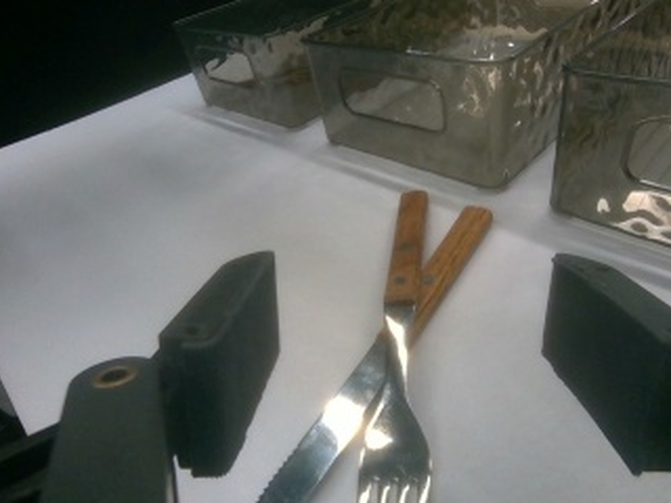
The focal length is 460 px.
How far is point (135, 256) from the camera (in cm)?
27.3
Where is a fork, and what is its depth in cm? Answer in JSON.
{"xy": [395, 466], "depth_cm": 15.3}
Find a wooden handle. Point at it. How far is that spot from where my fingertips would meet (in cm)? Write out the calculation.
Where the fingertips would meet: pixel (406, 278), depth: about 11.2 cm
Wooden handle: pixel (453, 254), depth: about 21.9 cm
Forward = object depth - fingertip depth = 21.9 - 11.2 = 10.7 cm
Right of the fingertips: about 3.1 cm
Down from the fingertips: about -0.5 cm
Distance = sqrt(forward^2 + right^2 + down^2) = sqrt(10.7^2 + 3.1^2 + (-0.5)^2) = 11.2 cm
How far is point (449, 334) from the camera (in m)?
0.20
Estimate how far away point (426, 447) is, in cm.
15.5
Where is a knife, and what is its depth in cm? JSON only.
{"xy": [294, 480], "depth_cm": 15.0}
